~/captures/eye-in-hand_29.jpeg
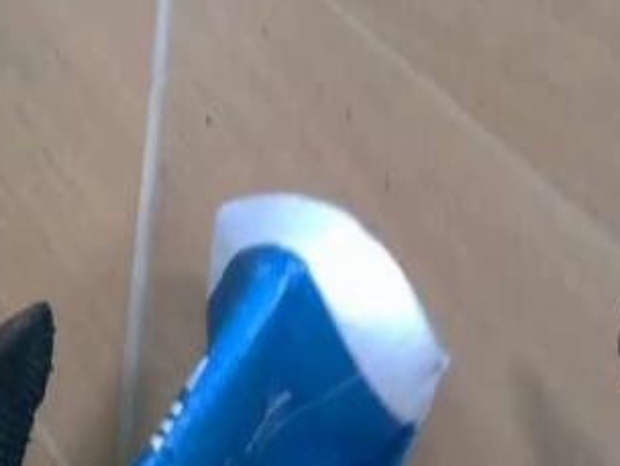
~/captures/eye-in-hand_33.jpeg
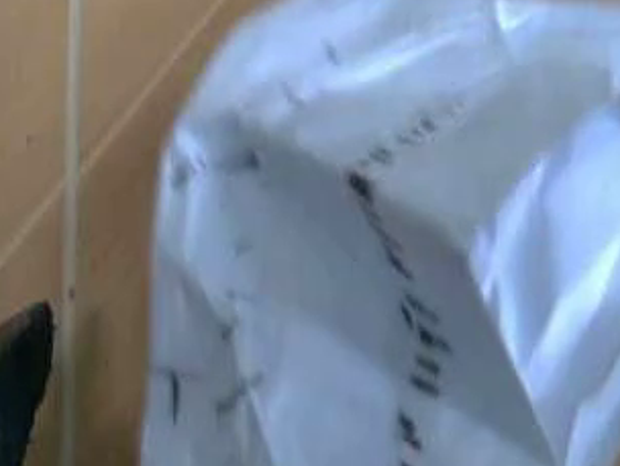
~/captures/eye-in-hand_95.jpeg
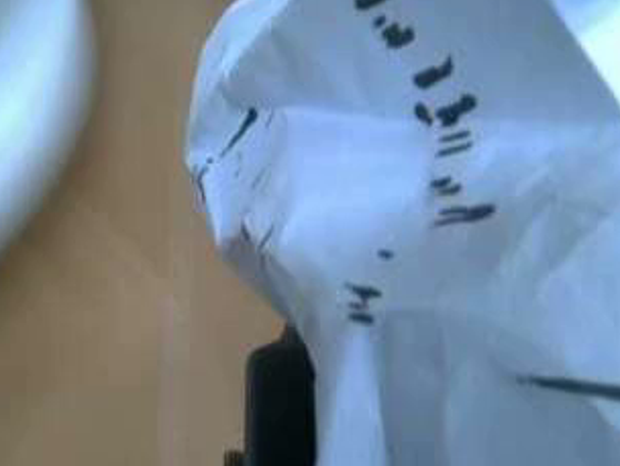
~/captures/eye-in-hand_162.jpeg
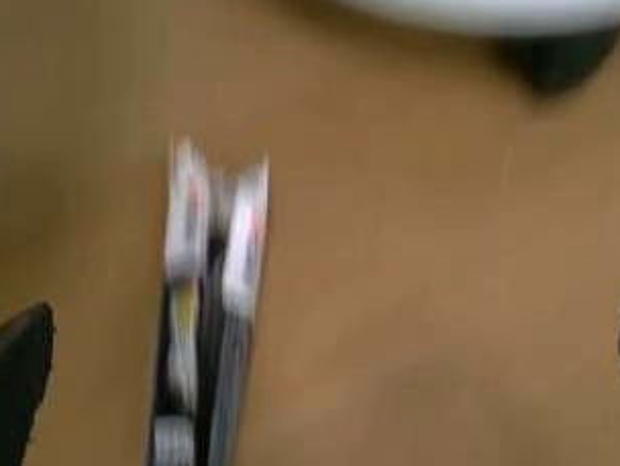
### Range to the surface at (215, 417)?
Depth: 29.2 cm.

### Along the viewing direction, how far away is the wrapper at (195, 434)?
Roughly 28.3 cm from the viewpoint.

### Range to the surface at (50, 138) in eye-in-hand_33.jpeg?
Around 16.8 cm.

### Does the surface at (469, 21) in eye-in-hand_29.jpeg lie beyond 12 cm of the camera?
Yes.

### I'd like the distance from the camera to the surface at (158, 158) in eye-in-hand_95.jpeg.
Estimated at 48.5 cm.

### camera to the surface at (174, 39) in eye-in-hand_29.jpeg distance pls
Looks like 22.9 cm.

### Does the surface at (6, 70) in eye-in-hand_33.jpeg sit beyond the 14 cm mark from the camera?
Yes.

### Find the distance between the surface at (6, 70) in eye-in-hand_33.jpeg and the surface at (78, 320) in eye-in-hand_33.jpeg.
It comes to 6.1 cm.

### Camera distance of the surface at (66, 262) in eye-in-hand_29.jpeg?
I'd say 19.1 cm.

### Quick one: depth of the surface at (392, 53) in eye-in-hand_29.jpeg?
Close to 22.5 cm.

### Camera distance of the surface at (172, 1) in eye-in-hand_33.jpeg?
18.5 cm, roughly.

